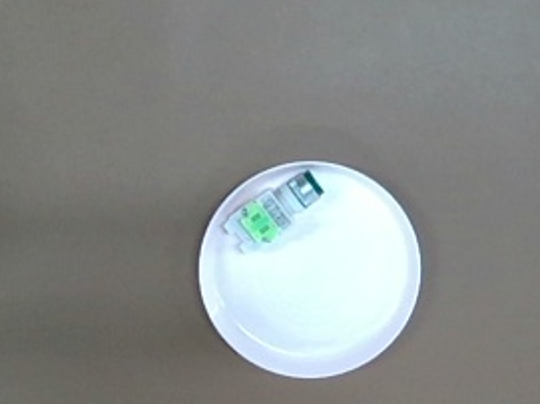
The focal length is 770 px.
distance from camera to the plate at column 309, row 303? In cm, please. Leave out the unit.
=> 66
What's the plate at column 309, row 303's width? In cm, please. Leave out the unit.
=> 18
